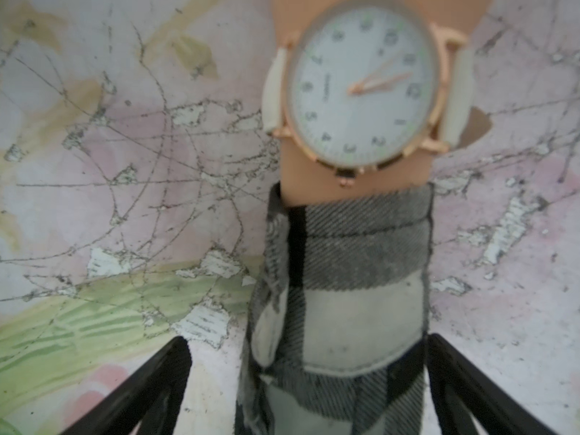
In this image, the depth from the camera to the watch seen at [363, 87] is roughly 56mm.
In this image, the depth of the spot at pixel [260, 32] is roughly 94mm.
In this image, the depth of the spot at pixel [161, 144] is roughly 105mm.
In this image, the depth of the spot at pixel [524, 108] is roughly 91mm.
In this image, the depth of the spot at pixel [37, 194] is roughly 114mm.
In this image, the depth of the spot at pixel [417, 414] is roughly 70mm.
